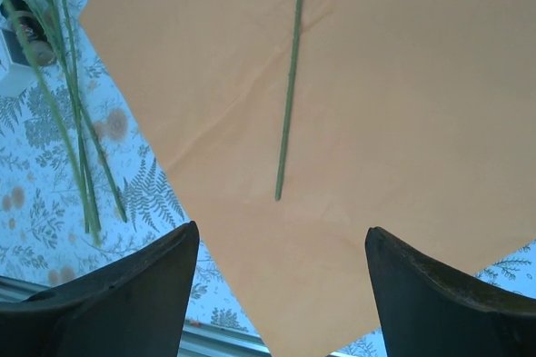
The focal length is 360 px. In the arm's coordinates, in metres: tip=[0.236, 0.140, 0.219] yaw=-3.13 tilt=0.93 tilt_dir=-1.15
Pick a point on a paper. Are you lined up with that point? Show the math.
Paper: at (433, 120)
Going straight down, the gripper lands at: (388, 201)
Error right in the picture: about 0.038 m
Error up in the picture: about 0.072 m
Picture right, in the arm's axes = (cos(yaw), sin(yaw)) = (cos(-3.13), sin(-3.13)) = (-1.000, -0.012)
Picture up, in the arm's axes = (-sin(yaw), cos(yaw)) = (0.012, -1.000)
Move = error right * picture right + error up * picture up = 0.038 * (-1.000, -0.012) + 0.072 * (0.012, -1.000) = (-0.037, -0.072) m
Target = tip + move = (0.236, 0.140) + (-0.037, -0.072) = (0.199, 0.068) m
Distance to move = sqrt((-0.037)^2 + (-0.072)^2) = 0.081 m
Lined up (within 0.02 m)? 0.081 >= 0.02, so no
